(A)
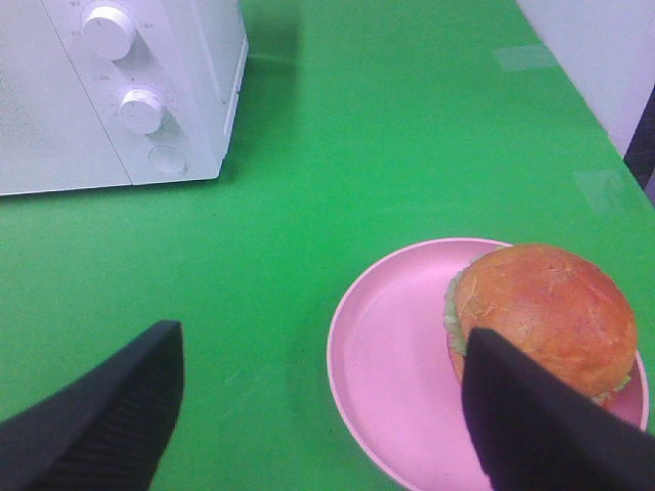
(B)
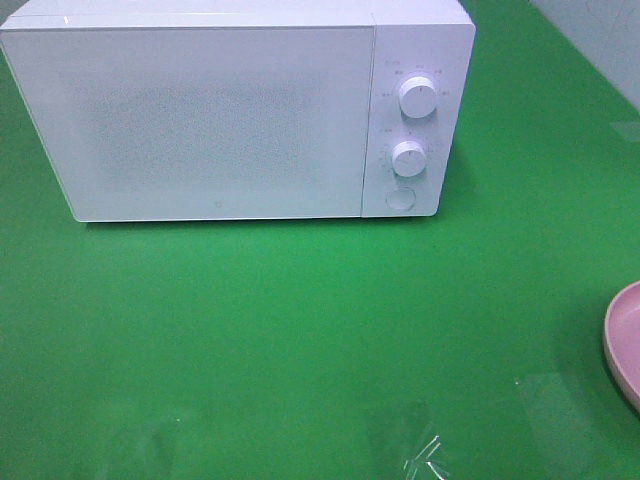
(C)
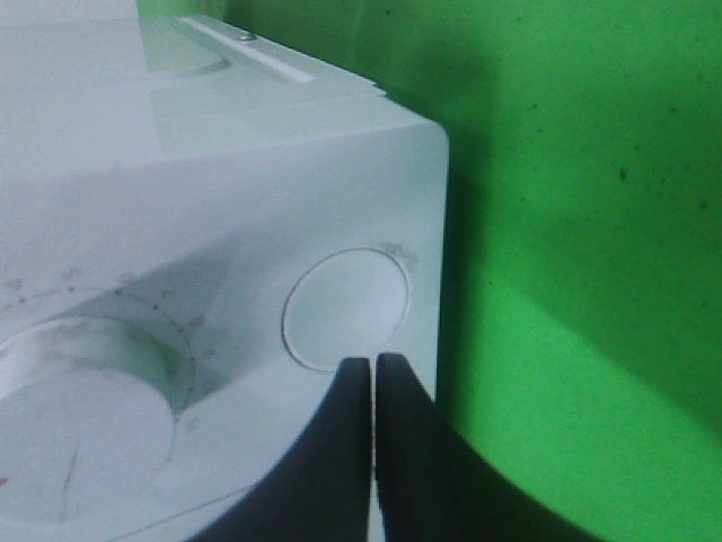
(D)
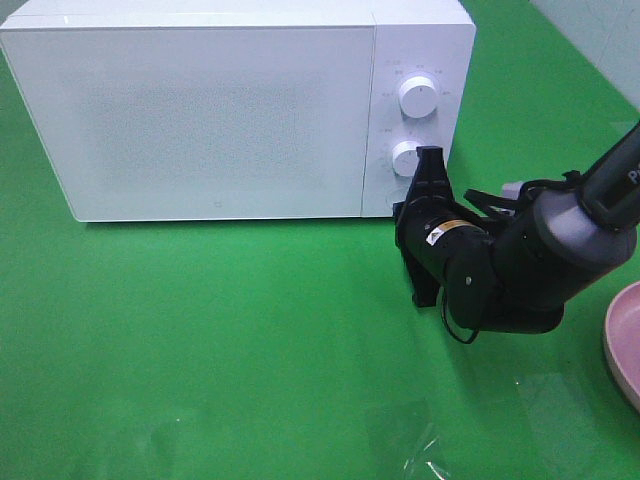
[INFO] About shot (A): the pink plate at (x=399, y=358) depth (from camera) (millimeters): 383
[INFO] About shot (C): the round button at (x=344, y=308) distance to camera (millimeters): 137
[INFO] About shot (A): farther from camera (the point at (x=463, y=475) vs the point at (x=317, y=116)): point at (x=317, y=116)
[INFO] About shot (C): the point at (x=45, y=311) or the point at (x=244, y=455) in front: point at (x=45, y=311)
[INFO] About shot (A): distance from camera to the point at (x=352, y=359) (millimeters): 384
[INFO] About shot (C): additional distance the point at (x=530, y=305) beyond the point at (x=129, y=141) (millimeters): 23
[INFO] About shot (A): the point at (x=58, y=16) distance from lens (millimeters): 403
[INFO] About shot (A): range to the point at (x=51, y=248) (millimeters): 500
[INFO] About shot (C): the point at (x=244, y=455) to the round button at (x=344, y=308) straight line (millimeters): 47
